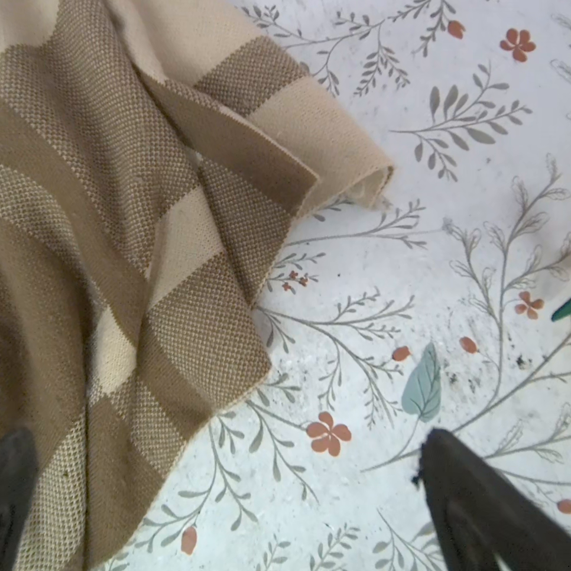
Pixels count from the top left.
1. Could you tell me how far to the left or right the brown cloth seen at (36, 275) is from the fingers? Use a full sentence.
For the fingers to line up with the brown cloth, the hand should shift 93 mm to the left.
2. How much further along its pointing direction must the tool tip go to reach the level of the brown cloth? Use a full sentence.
The approach depth from the fingertips to the brown cloth is about 94 mm.
